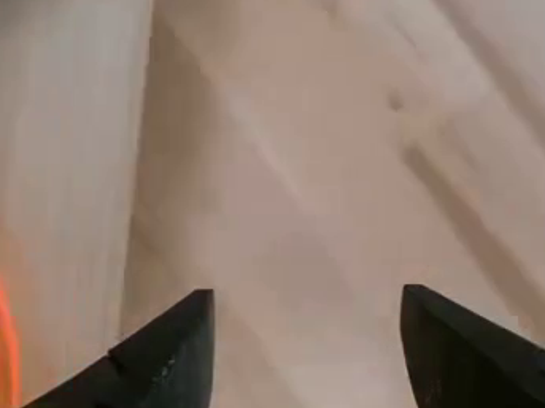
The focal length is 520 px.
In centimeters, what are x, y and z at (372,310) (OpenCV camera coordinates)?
(4.0, 4.3, 20.9)

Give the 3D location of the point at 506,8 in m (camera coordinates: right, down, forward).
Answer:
(0.089, -0.074, 0.202)

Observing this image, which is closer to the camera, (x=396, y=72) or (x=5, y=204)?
(x=5, y=204)

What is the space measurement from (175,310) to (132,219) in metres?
0.137

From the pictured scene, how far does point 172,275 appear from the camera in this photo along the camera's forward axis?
0.721 ft

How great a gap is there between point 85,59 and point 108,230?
60 millimetres

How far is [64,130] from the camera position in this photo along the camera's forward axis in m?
0.179

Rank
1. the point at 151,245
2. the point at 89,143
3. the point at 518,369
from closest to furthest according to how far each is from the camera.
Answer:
1. the point at 518,369
2. the point at 89,143
3. the point at 151,245

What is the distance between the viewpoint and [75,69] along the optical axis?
179 millimetres

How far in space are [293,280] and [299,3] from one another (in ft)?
0.368

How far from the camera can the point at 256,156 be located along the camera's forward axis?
215 millimetres

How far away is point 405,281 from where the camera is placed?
207mm

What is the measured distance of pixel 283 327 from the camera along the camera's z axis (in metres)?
0.214

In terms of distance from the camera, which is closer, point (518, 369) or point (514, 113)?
point (518, 369)

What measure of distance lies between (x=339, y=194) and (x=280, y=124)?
0.037 metres

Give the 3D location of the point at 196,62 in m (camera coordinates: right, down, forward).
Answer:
(-0.032, -0.059, 0.218)

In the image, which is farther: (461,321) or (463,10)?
(463,10)

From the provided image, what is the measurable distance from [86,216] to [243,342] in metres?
0.084

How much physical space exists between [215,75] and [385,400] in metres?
0.151

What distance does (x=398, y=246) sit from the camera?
0.207 metres

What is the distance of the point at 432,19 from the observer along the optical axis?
0.674ft

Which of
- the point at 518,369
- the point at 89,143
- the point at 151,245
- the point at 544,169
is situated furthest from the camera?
the point at 151,245

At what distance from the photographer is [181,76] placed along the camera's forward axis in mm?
219
